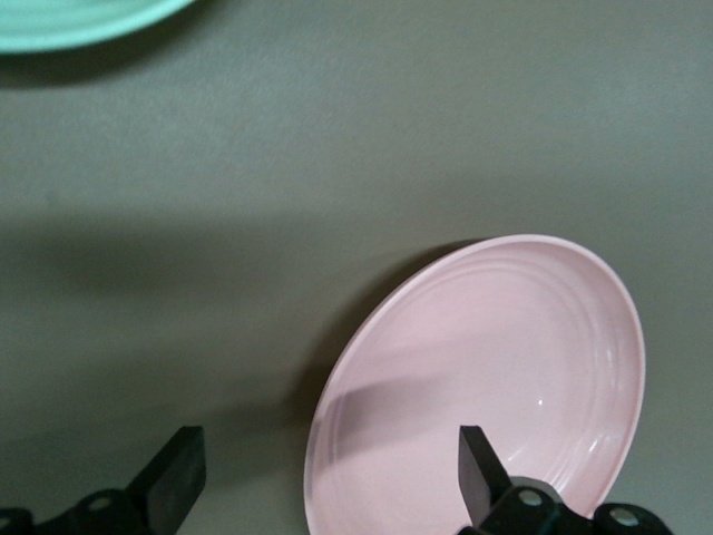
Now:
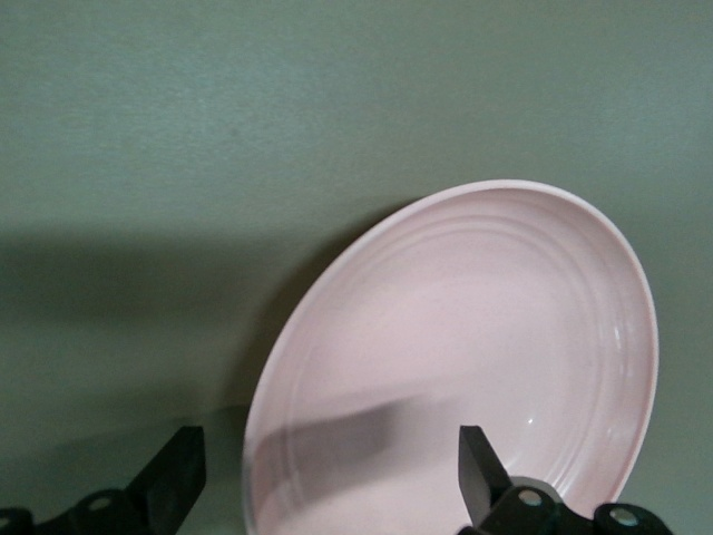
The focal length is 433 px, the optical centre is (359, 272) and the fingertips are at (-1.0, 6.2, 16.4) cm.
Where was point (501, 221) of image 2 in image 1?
[508, 261]
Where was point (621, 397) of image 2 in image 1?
[612, 406]
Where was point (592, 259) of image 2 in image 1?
[588, 292]
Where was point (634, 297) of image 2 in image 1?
[625, 324]
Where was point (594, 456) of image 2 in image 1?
[589, 455]
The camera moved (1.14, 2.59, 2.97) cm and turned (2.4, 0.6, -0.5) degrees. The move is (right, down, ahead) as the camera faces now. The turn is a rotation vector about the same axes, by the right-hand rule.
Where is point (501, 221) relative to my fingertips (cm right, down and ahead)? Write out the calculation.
Same point in image 1: (508, 261)
Lens distortion: small
Without the rotation = (508, 261) rotated by (-2.4, -0.6, 0.5) degrees = (503, 280)
Disparity in y = 280 − 221 = 59 px
Pixels from centre = 280 − 272 = 8 px
Depth = (focal length × move down − pixels from centre × move ahead) ÷ disparity = (433 × 2.59 − 8 × 2.97) ÷ 59 = (1121.47 − 23.76) ÷ 59 = 1097.71 ÷ 59 = 18.6 cm
Right of the camera = (x − centre x) × depth ÷ focal length = (501 − 359) × 18.6 ÷ 433 = 6.1 cm
Down from the camera = (y − centre y) × depth ÷ focal length = (221 − 272) × 18.6 ÷ 433 = -2.2 cm
From the fingertips = (right, down, depth) − fingertips = (6.1, -2.2, 18.6) − (-1.0, 6.2, 16.4) = (7.1, -8.4, 2.2) cm
Between the fingers? no
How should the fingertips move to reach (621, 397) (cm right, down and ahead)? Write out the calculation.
Same point in image 1: (612, 406)
Lens distortion: small
Without the rotation = (612, 406) rotated by (-2.4, -0.6, 0.5) degrees = (608, 427)
Disparity in y = 427 − 397 = 30 px
Pixels from centre = 427 − 272 = 155 px
Depth = (focal length × move down − pixels from centre × move ahead) ÷ disparity = (433 × 2.59 − 155 × 2.97) ÷ 30 = (1121.47 − 460.35) ÷ 30 = 661.12 ÷ 30 = 22.0 cm
Right of the camera = (x − centre x) × depth ÷ focal length = (621 − 359) × 22.0 ÷ 433 = 13.3 cm
Down from the camera = (y − centre y) × depth ÷ focal length = (397 − 272) × 22.0 ÷ 433 = 6.4 cm
From the fingertips = (right, down, depth) − fingertips = (13.3, 6.4, 22.0) − (-1.0, 6.2, 16.4) = (14.3, 0.2, 5.6) cm
Between the fingers? no
